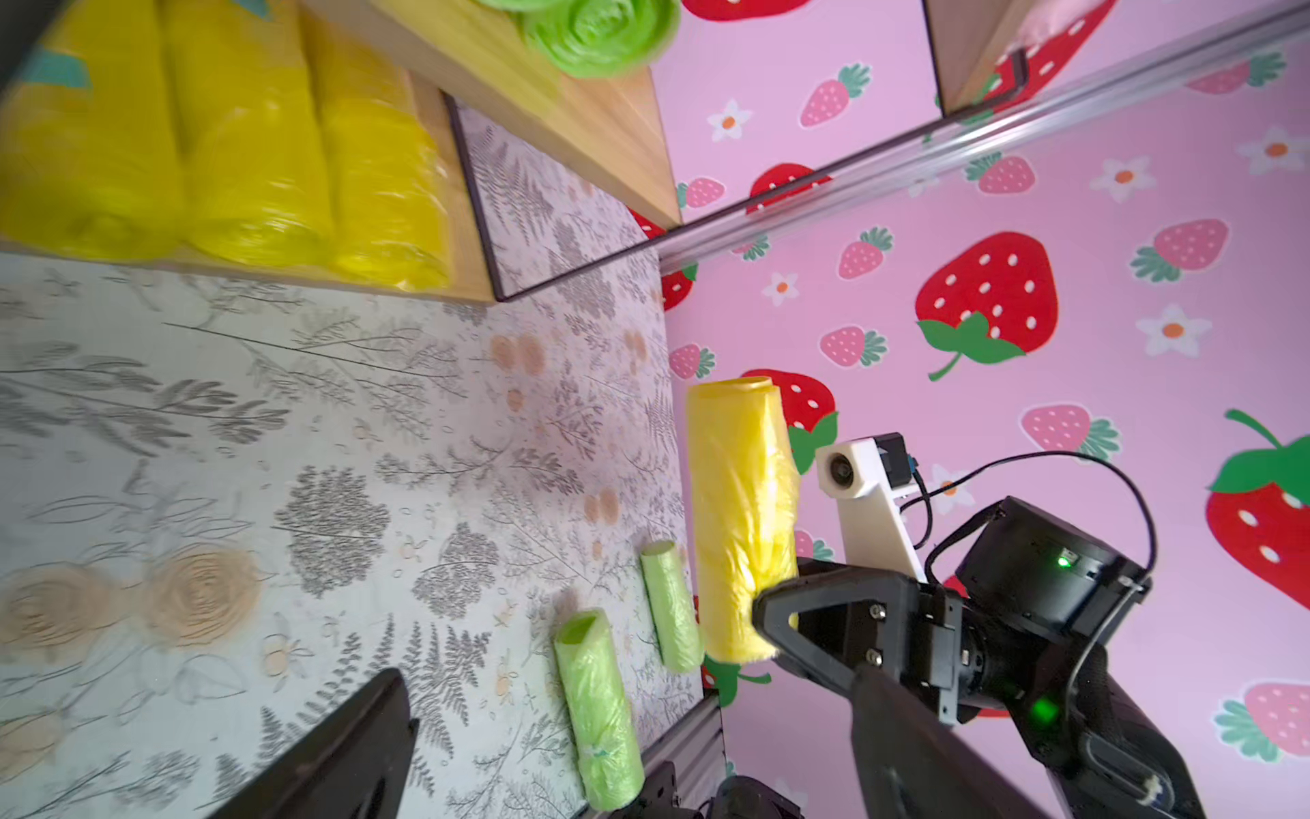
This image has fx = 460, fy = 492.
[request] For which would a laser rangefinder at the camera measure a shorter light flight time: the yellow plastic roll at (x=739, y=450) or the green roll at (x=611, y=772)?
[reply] the yellow plastic roll
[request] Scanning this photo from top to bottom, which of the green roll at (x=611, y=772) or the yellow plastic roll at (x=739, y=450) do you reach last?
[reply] the green roll
